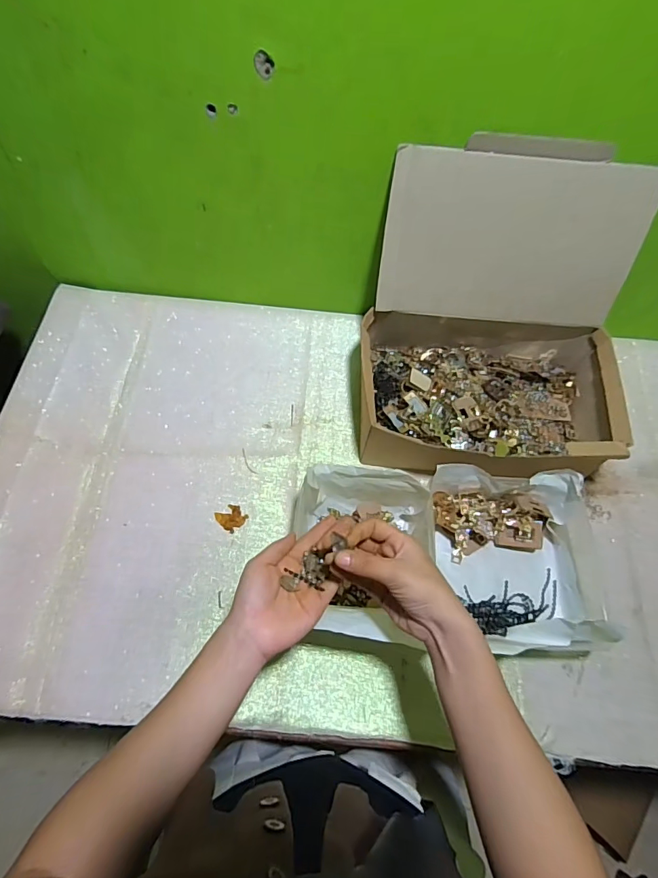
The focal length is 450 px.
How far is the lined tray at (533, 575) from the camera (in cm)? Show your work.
Opposite edges: (541, 473), (541, 653)
Actual span ≈ 21.9 cm
Span in pixels = 653 - 473 = 180 px
Depth = focal length * actual span / span in pixels = 450 * 21.9 / 180 = 54.8 cm
